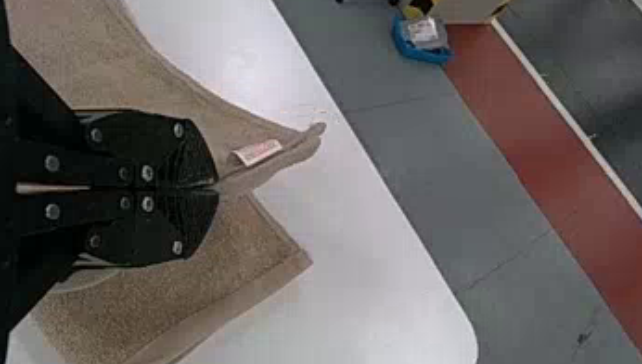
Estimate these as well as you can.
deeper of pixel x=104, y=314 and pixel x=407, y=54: Pixel x=407, y=54
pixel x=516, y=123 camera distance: 2.2 metres
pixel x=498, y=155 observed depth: 1.9 metres
